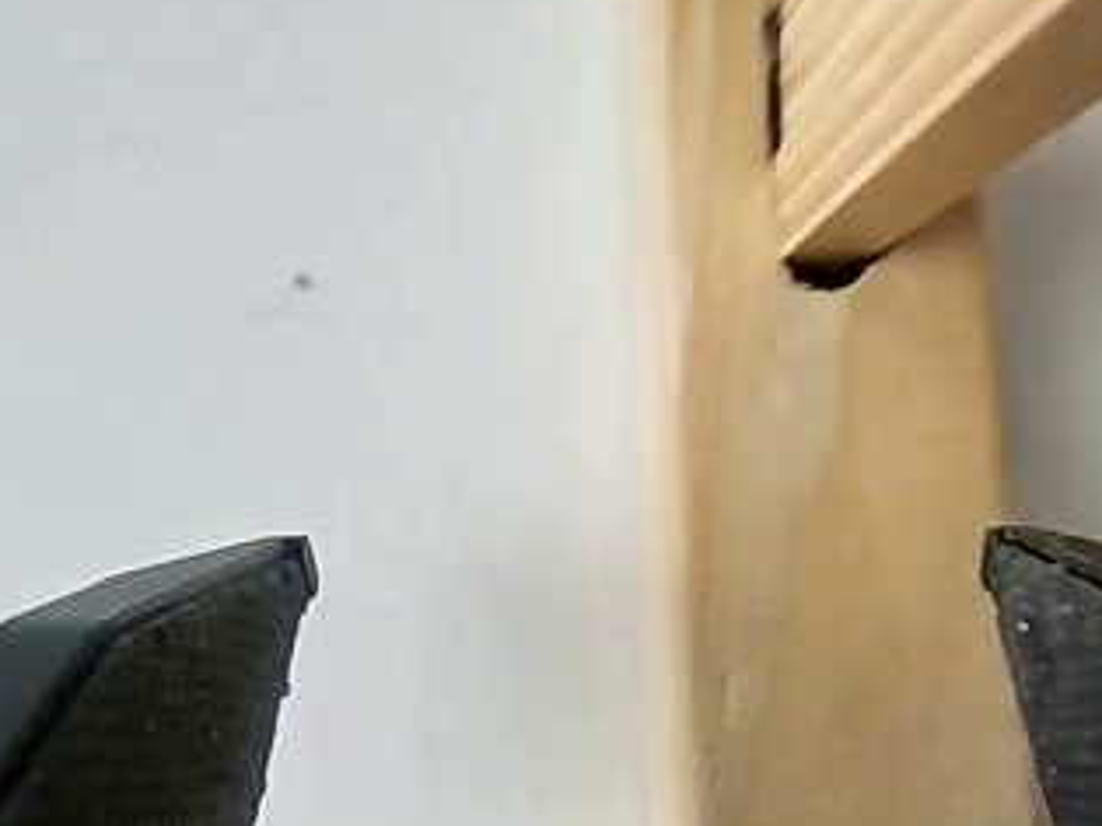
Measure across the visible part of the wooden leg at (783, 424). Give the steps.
Real size ≈ 3.5 cm
Opposite edges: (668, 426), (993, 421)
Size in pixels = √((993 - 668)² + (426 - 421)²) = 325 px
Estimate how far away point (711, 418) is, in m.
0.107
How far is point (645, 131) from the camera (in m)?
0.120
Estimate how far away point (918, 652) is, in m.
0.107
